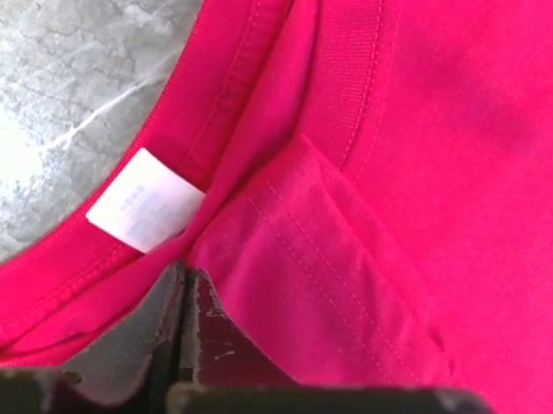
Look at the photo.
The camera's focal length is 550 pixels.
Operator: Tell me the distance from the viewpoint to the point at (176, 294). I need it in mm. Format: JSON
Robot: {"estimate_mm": 118}
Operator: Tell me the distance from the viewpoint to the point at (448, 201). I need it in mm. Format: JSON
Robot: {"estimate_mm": 187}
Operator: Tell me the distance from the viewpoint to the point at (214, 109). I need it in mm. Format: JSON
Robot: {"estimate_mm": 153}
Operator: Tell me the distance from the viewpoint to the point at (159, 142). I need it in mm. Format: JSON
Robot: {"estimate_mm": 152}
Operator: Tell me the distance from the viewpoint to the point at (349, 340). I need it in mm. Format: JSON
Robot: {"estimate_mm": 186}
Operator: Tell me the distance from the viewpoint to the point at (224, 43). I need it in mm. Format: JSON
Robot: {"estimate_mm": 148}
